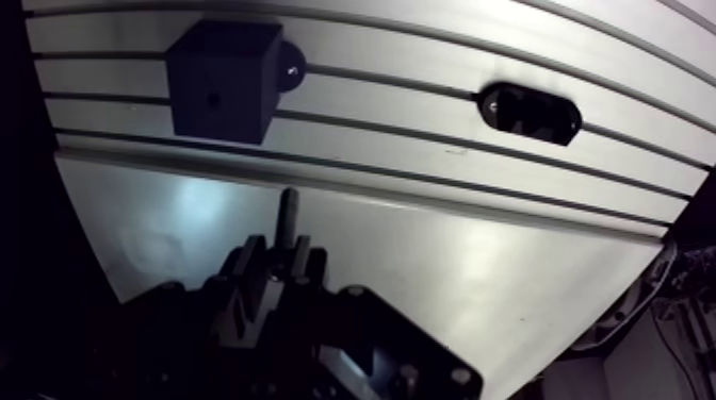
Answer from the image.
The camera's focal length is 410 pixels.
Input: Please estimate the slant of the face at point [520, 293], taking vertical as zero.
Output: 90°
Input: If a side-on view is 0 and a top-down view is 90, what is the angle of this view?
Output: 50°
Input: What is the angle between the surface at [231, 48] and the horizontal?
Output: 85°
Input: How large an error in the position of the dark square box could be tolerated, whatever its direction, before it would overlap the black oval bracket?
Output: 16.3 cm
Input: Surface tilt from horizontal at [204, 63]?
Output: 2°
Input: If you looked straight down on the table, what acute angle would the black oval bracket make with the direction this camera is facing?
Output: 84°
